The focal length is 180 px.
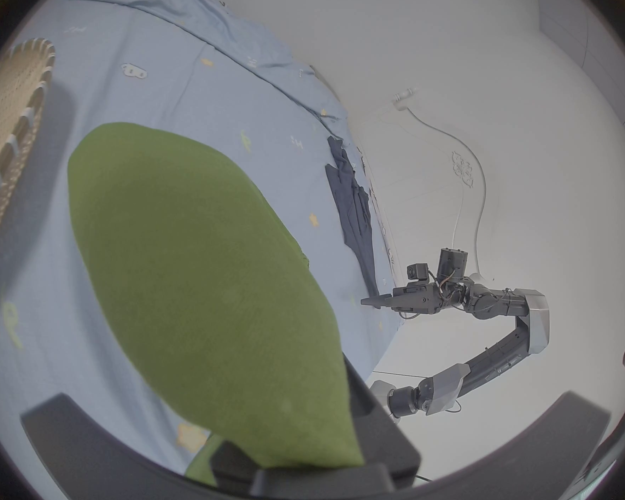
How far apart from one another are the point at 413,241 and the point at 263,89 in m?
0.948

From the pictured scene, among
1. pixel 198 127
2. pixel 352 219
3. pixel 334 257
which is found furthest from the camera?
pixel 352 219

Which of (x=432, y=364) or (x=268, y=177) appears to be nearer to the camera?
(x=268, y=177)

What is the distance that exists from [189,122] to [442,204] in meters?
1.076

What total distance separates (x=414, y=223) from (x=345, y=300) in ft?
2.386

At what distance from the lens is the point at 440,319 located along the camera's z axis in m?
0.837

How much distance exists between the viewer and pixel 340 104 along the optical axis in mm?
837

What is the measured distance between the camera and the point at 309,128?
1.906 feet

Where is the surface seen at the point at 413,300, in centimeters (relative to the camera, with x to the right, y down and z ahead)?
(18.3, 9.0, 29.9)

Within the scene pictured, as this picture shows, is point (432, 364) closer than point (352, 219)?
No

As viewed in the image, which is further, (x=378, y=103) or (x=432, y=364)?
(x=378, y=103)

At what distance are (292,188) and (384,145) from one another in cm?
98.5

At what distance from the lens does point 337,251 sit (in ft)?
1.580

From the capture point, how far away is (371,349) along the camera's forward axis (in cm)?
49.2

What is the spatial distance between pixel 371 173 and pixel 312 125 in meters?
0.603

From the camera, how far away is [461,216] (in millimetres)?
770

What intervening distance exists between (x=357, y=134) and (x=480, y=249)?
106.9 centimetres

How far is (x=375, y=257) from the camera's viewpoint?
75.0 cm

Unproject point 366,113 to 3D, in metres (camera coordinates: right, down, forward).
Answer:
(0.392, -1.004, 1.120)

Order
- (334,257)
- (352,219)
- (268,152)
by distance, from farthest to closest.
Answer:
(352,219) → (334,257) → (268,152)

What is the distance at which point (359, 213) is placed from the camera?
28.40 inches

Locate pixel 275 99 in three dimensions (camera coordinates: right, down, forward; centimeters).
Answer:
(-11.1, -45.1, 44.6)

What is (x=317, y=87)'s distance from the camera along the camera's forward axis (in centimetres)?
61.4
